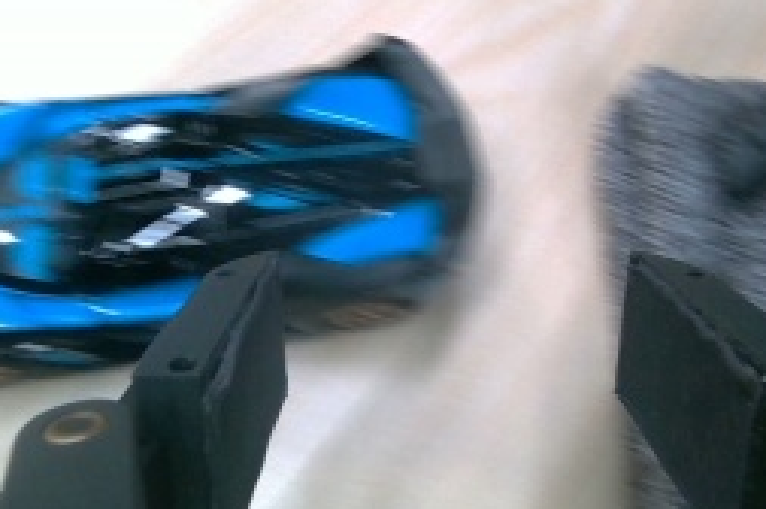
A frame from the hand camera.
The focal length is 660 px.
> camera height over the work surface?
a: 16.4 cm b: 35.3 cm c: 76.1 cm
a: 16.4 cm
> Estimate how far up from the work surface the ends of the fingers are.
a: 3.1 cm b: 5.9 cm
b: 5.9 cm
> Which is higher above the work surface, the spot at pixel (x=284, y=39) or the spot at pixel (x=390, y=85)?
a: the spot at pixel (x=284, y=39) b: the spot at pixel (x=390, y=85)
b: the spot at pixel (x=390, y=85)
